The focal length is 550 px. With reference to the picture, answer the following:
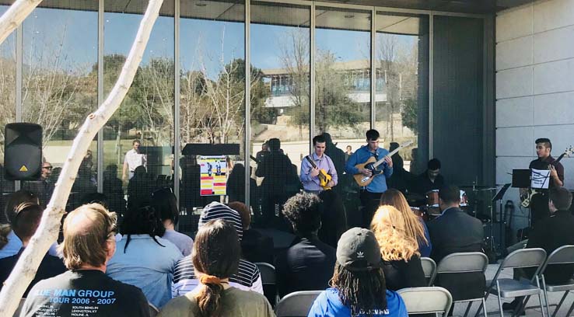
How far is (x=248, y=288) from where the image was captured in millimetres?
2861

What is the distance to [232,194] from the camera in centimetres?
816

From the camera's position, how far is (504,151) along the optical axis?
9234 mm

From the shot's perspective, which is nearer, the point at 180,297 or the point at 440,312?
the point at 180,297

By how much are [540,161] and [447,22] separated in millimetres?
3055

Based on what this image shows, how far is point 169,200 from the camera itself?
13.8 feet

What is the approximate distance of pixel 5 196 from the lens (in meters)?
7.06

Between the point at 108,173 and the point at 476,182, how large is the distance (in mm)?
6002

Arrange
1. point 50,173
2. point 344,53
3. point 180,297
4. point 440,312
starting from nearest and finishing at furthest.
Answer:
point 180,297, point 440,312, point 50,173, point 344,53

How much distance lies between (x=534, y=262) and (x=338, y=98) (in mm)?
4631

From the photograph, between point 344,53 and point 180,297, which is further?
point 344,53

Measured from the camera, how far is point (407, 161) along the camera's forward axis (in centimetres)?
898

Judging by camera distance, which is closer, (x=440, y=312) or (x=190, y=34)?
(x=440, y=312)

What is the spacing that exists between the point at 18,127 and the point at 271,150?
3675 millimetres

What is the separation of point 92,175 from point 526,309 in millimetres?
5573

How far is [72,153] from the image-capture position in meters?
1.29

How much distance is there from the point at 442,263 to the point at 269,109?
15.3ft

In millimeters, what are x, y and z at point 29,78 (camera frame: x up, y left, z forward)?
(1041, 3368, 7172)

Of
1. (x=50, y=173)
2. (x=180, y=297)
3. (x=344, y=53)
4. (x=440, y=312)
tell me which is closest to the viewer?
(x=180, y=297)

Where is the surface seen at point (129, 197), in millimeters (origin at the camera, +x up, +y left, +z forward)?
(-544, 2183, 7609)

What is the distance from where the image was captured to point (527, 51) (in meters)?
8.74

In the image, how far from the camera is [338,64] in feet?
28.6

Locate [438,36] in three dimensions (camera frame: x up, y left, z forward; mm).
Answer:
(2047, -2544, 9234)
